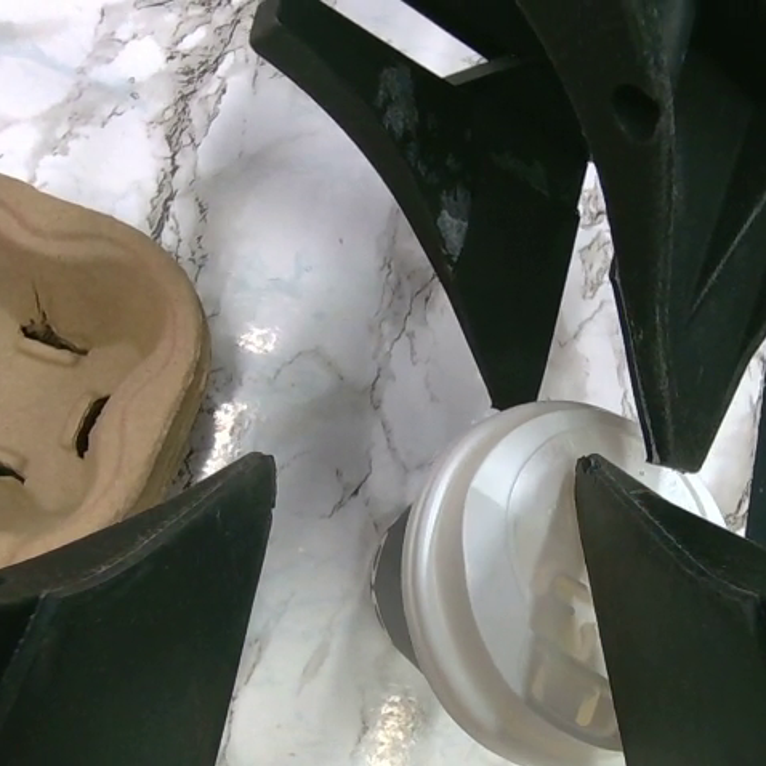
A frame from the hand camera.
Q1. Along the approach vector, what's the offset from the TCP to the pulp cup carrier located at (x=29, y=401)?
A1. 4.4 cm along the approach axis.

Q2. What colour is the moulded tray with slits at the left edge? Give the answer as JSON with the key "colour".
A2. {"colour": "brown"}

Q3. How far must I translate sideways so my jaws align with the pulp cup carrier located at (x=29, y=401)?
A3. About 12.8 cm to the left, I think.

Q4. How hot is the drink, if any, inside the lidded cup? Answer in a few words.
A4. Can't tell from the photo

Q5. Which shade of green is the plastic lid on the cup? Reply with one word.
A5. White

